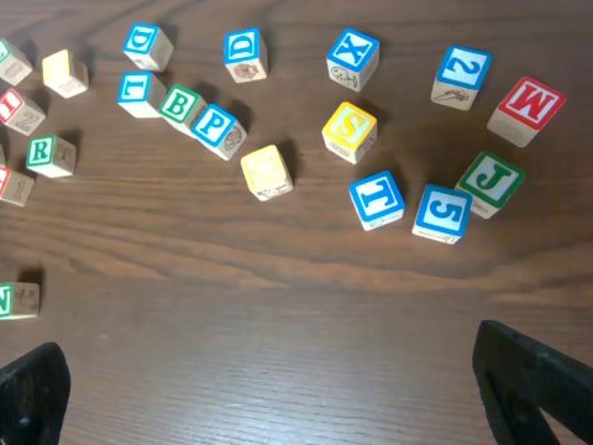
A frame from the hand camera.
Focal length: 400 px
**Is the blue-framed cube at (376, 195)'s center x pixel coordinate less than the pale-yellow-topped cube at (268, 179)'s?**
No.

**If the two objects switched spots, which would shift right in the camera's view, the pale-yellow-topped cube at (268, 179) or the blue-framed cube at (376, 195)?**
The pale-yellow-topped cube.

